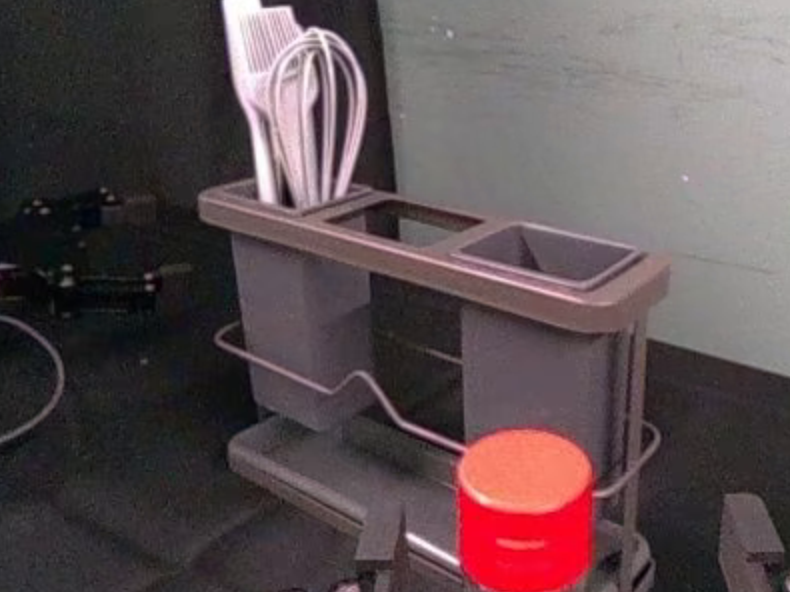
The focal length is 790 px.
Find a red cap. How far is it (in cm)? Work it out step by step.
Position in the image: (523, 477)
Edges: (459, 513), (591, 513)
Apparent size = 591 - 459 = 132 px
True size ≈ 2.7 cm
Distance = focal length * true size / apparent size = 790 * 2.7 / 132 = 16.2 cm
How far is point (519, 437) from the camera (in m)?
0.178
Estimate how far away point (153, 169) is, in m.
0.945
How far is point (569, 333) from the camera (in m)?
0.292
